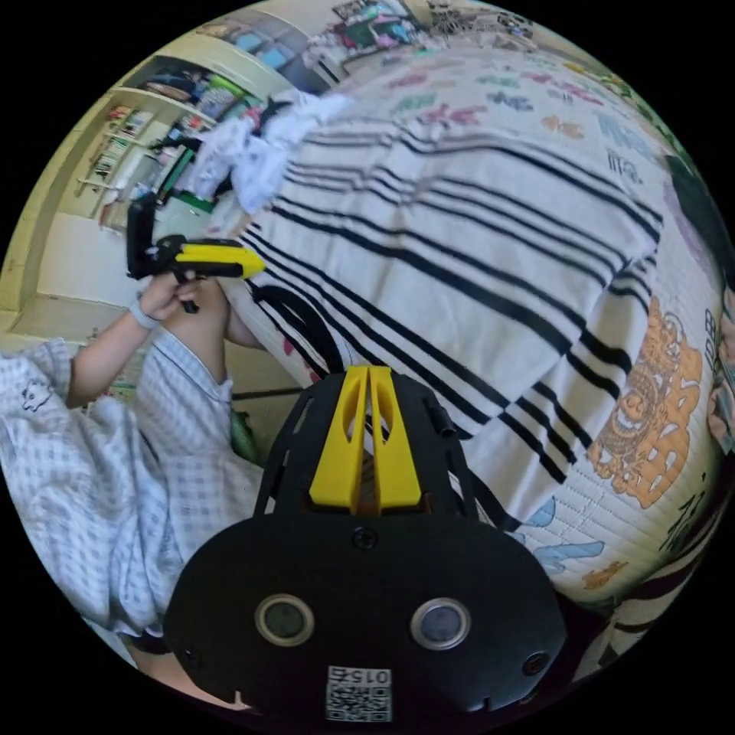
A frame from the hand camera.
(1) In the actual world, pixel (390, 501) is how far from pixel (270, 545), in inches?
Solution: Taking depth into account, pixel (390, 501) and pixel (270, 545) are 1.4 in apart.
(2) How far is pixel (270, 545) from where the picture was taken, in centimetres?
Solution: From where the picture was taken, pixel (270, 545) is about 4.1 cm away.
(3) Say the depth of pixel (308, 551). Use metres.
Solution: The estimated depth of pixel (308, 551) from the camera is 0.041 m.
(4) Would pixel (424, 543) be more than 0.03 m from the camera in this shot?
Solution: yes
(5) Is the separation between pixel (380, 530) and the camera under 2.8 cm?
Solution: no
